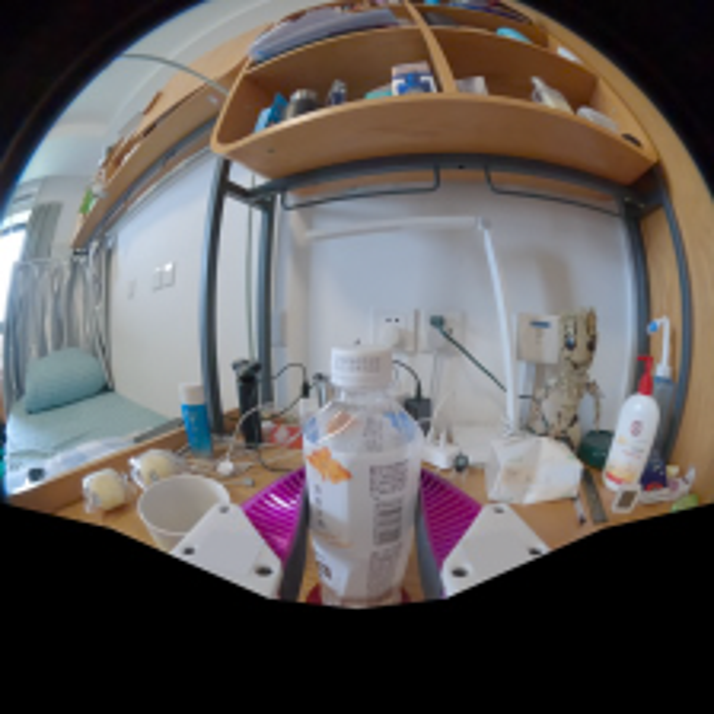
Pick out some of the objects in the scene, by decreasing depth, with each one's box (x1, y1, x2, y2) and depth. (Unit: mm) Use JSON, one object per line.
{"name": "wall socket", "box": [373, 309, 418, 354], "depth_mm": 537}
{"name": "wall socket", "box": [418, 309, 465, 354], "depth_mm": 515}
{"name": "white power strip", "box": [421, 443, 459, 469], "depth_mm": 389}
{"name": "blue bottle", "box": [178, 382, 214, 456], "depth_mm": 364}
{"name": "robot figurine", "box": [529, 309, 602, 449], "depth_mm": 356}
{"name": "white tissue pack", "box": [484, 437, 583, 504], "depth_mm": 278}
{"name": "white cup", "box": [137, 475, 230, 551], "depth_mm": 183}

